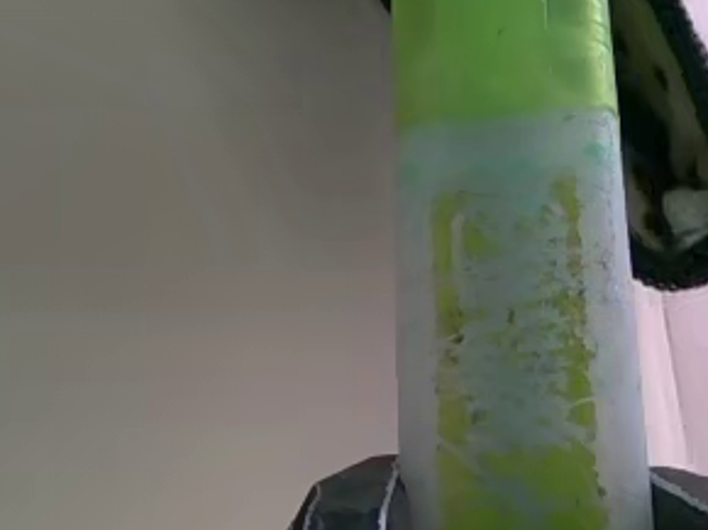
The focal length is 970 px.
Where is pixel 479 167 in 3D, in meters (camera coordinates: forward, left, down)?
(0.093, -0.012, -0.009)

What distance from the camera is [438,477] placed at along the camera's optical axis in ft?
0.28

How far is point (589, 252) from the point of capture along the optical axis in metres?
0.09

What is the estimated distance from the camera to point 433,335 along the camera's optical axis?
0.293ft

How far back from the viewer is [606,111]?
0.09 meters

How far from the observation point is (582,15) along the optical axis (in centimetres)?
9.7

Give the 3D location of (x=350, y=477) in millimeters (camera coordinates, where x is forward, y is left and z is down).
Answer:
(85, 0, 19)

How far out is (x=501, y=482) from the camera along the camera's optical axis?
83 mm

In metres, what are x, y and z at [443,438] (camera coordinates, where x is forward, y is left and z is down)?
(0.086, -0.008, 0.016)

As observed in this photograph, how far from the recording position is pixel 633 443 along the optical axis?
0.272 feet

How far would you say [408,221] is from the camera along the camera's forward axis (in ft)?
0.31

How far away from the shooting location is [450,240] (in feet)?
0.30
